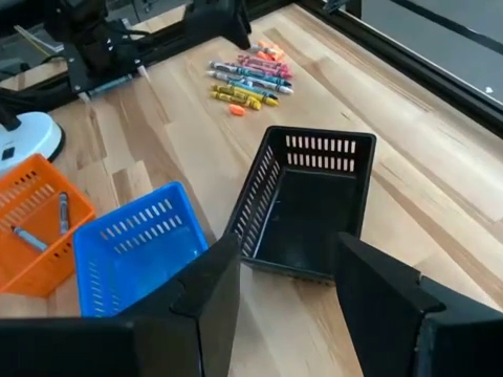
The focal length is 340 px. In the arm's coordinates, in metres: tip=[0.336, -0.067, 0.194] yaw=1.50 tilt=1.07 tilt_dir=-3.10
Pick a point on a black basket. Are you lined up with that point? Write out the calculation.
Black basket: at (305, 204)
Spot straight below the gripper: (328, 376)
Offset right in the picture ≈ -0.002 m
Offset up in the picture ≈ 0.162 m
Picture right, in the arm's axes = (cos(yaw), sin(yaw)) = (cos(1.50), sin(1.50)) = (0.071, 0.997)
Picture up, in the arm's axes = (-sin(yaw), cos(yaw)) = (-0.997, 0.071)
Move = offset right × picture right + offset up × picture up = -0.002 × (0.071, 0.997) + 0.162 × (-0.997, 0.071) = (-0.162, 0.010) m
Target = tip + move = (0.336, -0.067) + (-0.162, 0.010) = (0.174, -0.057) m
Length of the move = √((-0.162)² + 0.010²) = 0.162 m
Lined up (within 0.02 m)? 0.162 ≥ 0.02, so no
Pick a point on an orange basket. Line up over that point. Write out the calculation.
Orange basket: at (17, 226)
Spot straight below the gripper: (328, 376)
Offset right in the picture ≈ -0.356 m
Offset up in the picture ≈ 0.174 m
Picture right, in the arm's axes = (cos(yaw), sin(yaw)) = (cos(1.50), sin(1.50)) = (0.071, 0.997)
Picture up, in the arm's axes = (-sin(yaw), cos(yaw)) = (-0.997, 0.071)
Move = offset right × picture right + offset up × picture up = -0.356 × (0.071, 0.997) + 0.174 × (-0.997, 0.071) = (-0.199, -0.343) m
Target = tip + move = (0.336, -0.067) + (-0.199, -0.343) = (0.137, -0.410) m
Length of the move = √((-0.199)² + (-0.343)²) = 0.397 m
Lined up before the move (within 0.02 m)? 0.397 ≥ 0.02, so no
